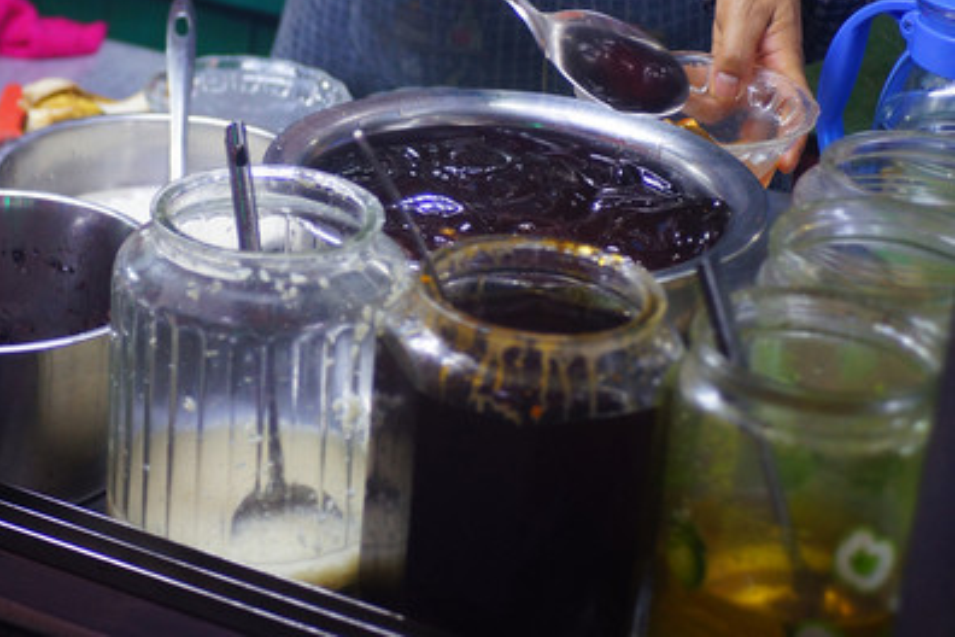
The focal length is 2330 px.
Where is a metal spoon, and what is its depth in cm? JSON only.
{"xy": [273, 469], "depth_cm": 118.8}
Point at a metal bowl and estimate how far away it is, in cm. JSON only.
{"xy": [579, 124], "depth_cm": 141.6}
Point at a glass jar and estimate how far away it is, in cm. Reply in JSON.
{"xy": [249, 370], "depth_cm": 116.6}
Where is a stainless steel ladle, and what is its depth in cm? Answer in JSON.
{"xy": [592, 47], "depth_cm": 154.7}
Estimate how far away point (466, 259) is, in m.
1.136
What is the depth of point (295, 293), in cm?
115.3
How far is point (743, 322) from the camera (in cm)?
108.9
